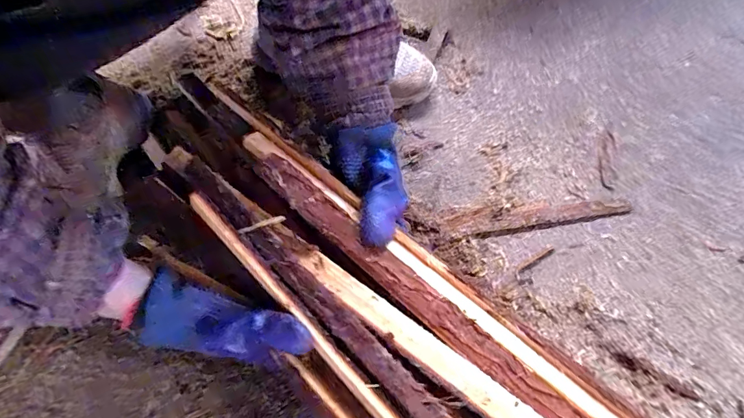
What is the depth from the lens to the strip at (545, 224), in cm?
42.6
